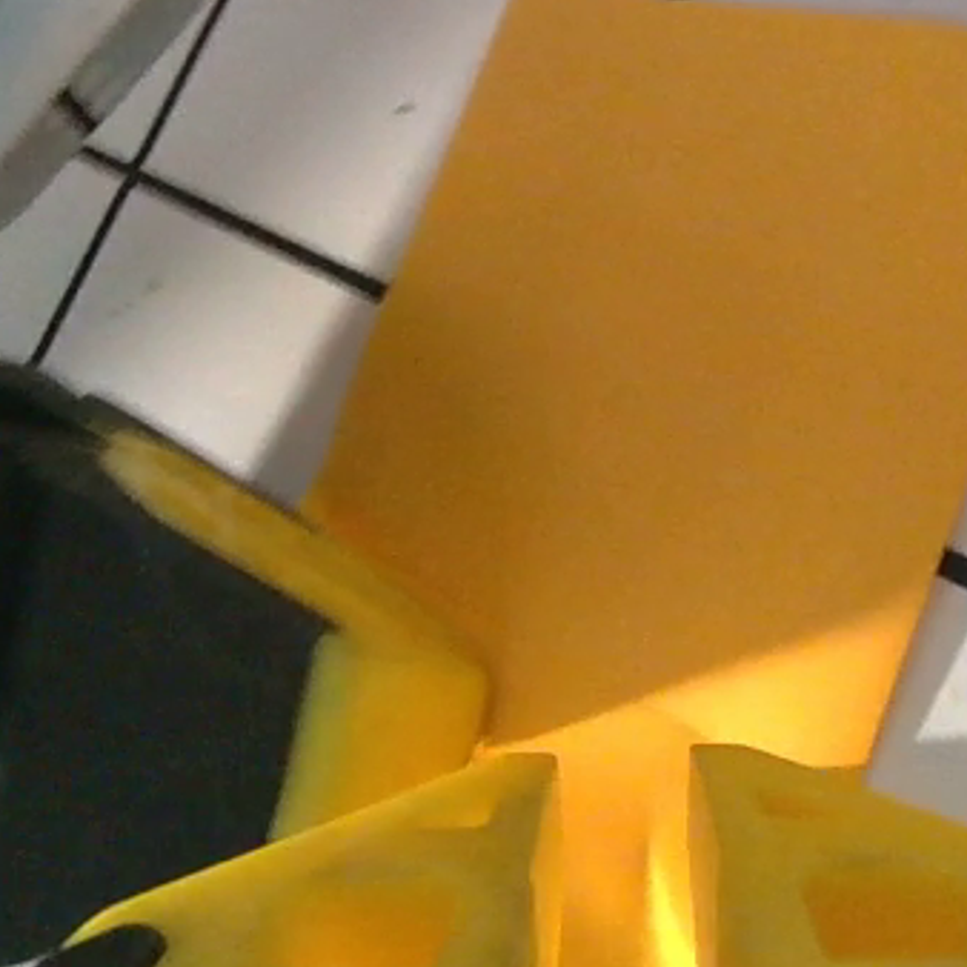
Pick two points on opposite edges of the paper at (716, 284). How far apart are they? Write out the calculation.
True size ≈ 11.2 cm
Edges: (554, 727), (815, 15)
Size in the image = sqrt((815 - 554)^2 + (727 - 15)^2) = 758 px
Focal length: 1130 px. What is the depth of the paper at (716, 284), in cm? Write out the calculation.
Distance from the camera = focal length * true size / size in the image = 1130 * 11.2 / 758 = 16.7 cm
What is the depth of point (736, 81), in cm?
17.4
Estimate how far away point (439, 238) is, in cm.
19.1
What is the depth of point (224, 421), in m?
0.202
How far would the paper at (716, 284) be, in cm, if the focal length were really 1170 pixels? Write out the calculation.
Distance from the camera = focal length * true size / size in the image = 1170 * 11.2 / 758 = 17.3 cm
